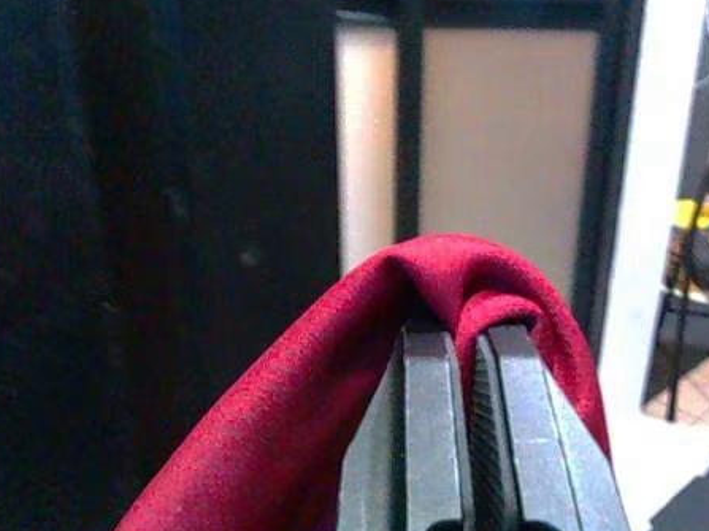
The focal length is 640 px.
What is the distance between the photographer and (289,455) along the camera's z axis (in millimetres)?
95

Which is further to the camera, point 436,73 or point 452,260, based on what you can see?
point 436,73

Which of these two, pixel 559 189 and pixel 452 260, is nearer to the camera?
pixel 452 260

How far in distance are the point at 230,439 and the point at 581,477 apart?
0.047 meters

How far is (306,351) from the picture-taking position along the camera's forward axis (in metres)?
0.094

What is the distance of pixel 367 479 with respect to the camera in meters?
0.073

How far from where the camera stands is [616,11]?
89.7 centimetres

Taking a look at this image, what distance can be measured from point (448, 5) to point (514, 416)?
87.5 cm

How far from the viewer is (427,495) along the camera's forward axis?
6.8 centimetres

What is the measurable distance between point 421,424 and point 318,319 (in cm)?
2.5

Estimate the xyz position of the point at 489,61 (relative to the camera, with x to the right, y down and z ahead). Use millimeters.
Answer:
(191, -290, 893)

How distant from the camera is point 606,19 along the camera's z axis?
90.0 centimetres

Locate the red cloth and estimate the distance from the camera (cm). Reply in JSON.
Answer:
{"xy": [278, 495], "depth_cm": 9.5}

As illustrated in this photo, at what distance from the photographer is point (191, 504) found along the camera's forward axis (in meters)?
0.089

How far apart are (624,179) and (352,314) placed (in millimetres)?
1003

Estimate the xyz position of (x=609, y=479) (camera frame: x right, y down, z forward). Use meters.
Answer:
(0.028, 0.024, 0.071)

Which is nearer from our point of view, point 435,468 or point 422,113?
point 435,468

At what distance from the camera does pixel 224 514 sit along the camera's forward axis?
9.1cm
